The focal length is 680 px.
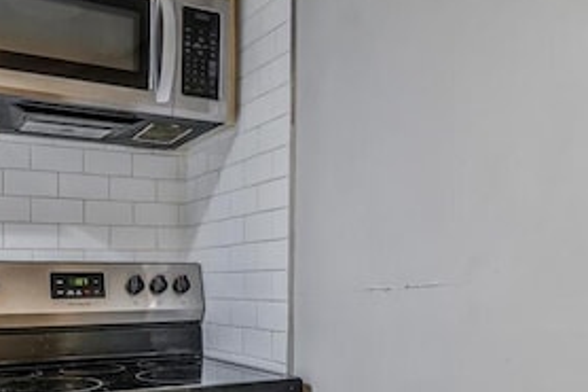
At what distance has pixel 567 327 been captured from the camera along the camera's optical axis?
1.02 metres

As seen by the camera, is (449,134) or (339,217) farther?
(339,217)

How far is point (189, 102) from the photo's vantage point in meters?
1.84

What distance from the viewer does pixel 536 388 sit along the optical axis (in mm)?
1057

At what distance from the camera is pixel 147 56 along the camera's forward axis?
1793 millimetres

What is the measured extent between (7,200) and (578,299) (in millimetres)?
1590

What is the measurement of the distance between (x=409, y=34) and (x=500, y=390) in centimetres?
70

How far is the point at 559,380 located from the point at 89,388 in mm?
954

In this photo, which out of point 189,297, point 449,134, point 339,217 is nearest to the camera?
point 449,134

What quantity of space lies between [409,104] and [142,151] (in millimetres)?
1103

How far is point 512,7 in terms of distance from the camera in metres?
1.18

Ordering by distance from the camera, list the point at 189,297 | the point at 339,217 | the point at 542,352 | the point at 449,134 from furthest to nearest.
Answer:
the point at 189,297 → the point at 339,217 → the point at 449,134 → the point at 542,352

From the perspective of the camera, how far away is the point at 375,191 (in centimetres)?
143

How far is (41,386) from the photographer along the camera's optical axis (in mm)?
1483

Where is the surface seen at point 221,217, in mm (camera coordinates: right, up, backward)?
(-222, -68, -2034)

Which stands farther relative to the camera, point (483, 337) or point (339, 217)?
point (339, 217)

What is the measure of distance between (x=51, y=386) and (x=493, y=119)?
109cm

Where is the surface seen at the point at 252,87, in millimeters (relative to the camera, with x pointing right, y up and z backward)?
(-116, 284, -1885)

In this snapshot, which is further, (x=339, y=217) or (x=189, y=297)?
(x=189, y=297)

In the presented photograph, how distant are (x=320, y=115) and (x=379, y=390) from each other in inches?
25.4

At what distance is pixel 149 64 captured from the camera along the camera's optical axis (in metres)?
1.79

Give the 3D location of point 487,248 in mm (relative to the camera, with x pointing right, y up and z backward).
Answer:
(324, -93, -1163)

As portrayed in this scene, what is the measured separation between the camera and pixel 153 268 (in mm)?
2028
